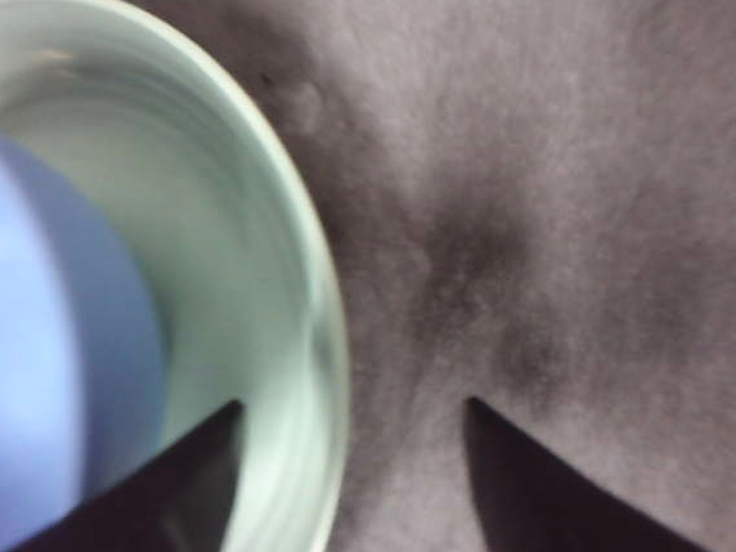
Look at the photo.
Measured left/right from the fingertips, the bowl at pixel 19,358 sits 0.100 m to the left.
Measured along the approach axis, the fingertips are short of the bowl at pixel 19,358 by 0.050 m.
